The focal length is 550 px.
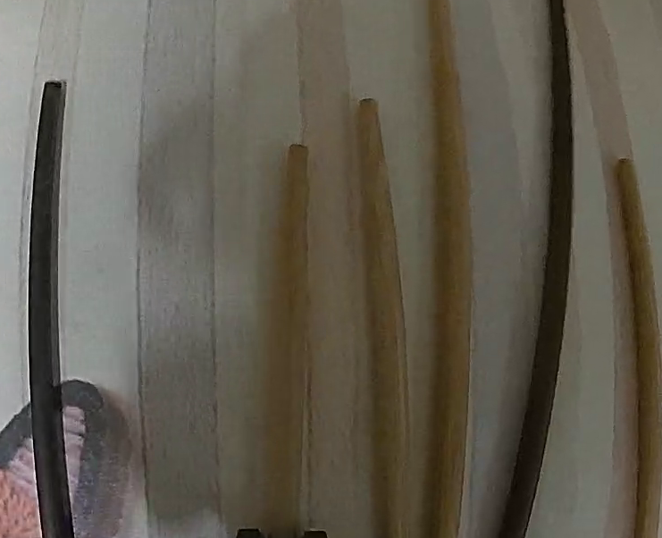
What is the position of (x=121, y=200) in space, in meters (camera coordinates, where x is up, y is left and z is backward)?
(0.018, 0.048, -0.123)

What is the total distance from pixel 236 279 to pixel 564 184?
91 mm

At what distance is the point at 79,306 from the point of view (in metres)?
0.119

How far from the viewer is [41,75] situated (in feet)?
0.410

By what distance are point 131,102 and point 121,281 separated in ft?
0.150

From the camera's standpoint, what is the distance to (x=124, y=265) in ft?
0.398

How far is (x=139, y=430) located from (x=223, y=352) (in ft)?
0.086

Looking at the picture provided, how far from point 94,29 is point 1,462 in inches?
4.44

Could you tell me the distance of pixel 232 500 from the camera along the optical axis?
0.116 m

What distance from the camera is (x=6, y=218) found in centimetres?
11.8

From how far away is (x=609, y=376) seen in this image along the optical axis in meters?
0.138

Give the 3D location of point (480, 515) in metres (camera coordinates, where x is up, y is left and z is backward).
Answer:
(-0.060, -0.039, -0.126)

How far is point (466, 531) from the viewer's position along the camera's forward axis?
0.125 m

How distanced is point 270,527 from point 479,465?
0.054m

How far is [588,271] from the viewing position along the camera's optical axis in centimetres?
14.1

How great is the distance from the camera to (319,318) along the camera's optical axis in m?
0.127

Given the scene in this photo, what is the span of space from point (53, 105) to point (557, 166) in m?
0.132

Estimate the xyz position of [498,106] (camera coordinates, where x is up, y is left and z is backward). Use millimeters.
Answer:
(46, -46, -143)
